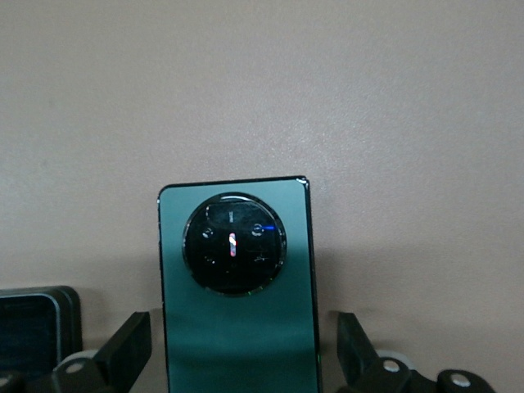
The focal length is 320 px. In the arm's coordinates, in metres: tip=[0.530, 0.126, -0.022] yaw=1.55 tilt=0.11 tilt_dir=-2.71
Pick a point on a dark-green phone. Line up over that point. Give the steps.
Dark-green phone: at (238, 328)
Going straight down, the gripper lands at: (244, 320)
Error right in the image: about 0.000 m
Error up in the image: about 0.006 m (measured in the arm's xy plane; from this camera angle, the point appears below the landing spot)
Image right, in the arm's axes = (cos(yaw), sin(yaw)) = (cos(1.55), sin(1.55)) = (0.021, 1.000)
Image up, in the arm's axes = (-sin(yaw), cos(yaw)) = (-1.000, 0.021)
Move = error right * image right + error up * image up = 0.000 * (0.021, 1.000) + 0.006 * (-1.000, 0.021) = (-0.006, 0.000) m
New position = tip + move = (0.530, 0.126) + (-0.006, 0.000) = (0.524, 0.126) m
Distance to move = sqrt((-0.006)^2 + 0.000^2) = 0.006 m
Lined up before moving (within 0.02 m)? 0.006 < 0.02, so yes
